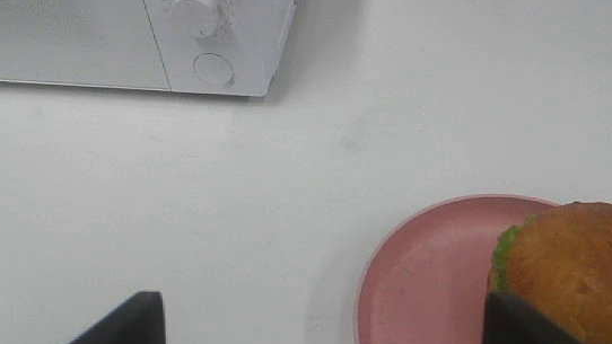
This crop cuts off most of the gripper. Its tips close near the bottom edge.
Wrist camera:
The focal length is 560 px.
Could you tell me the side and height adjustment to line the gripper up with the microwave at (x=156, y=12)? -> left by 0.133 m, up by 0.037 m
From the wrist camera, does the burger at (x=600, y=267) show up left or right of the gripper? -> right
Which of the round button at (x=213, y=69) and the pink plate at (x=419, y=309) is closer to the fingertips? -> the pink plate
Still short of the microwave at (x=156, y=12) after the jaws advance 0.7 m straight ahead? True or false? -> false
